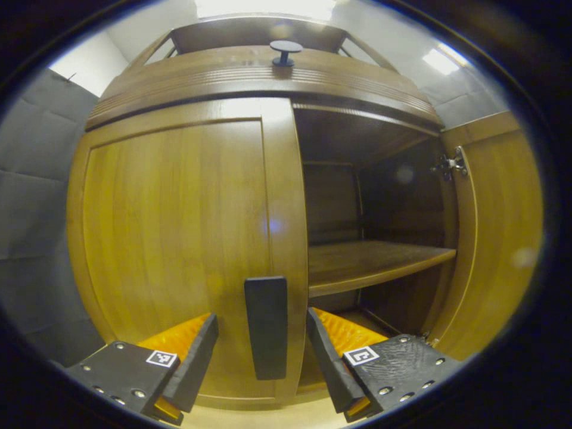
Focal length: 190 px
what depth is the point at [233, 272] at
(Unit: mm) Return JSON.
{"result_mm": 104}
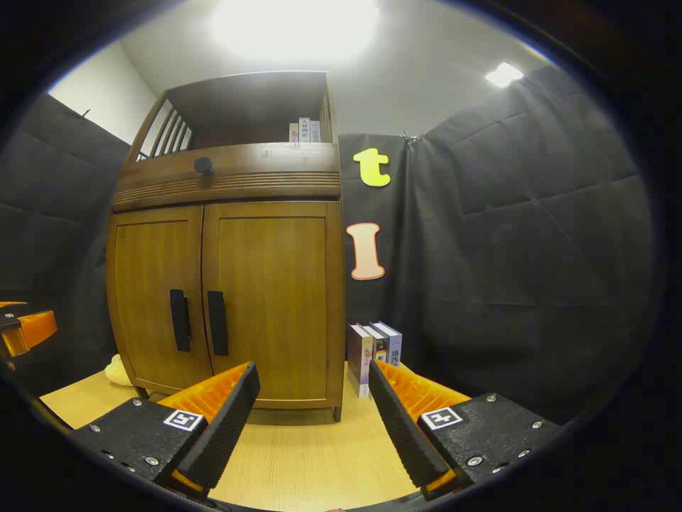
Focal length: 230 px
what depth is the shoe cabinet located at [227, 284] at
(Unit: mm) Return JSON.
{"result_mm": 397}
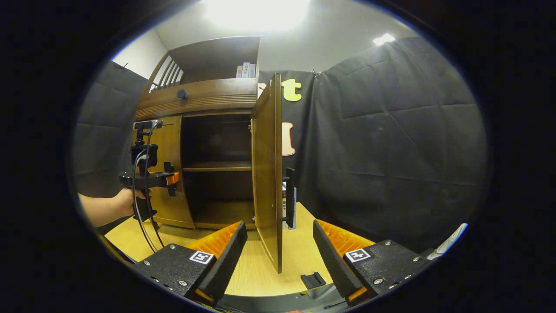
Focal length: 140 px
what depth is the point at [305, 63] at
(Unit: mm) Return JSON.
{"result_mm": 1231}
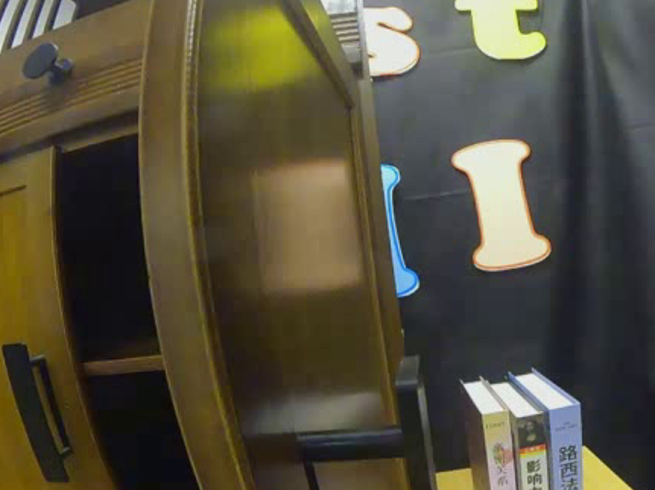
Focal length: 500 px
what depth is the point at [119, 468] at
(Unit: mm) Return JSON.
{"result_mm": 404}
